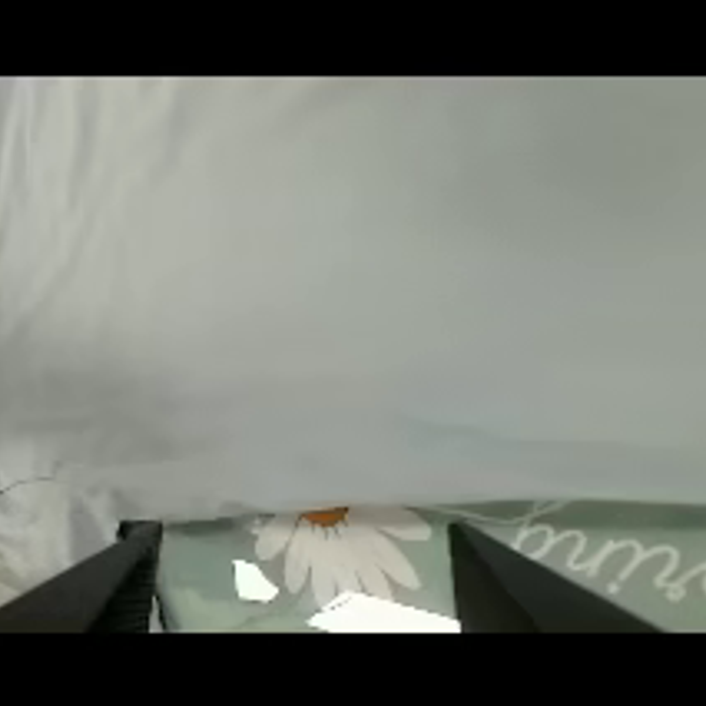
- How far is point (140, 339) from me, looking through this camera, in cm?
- 40.5 cm.
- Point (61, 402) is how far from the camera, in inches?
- 18.5 in.
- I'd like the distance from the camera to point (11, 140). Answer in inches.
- 17.5 in.
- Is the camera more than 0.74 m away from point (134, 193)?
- No.
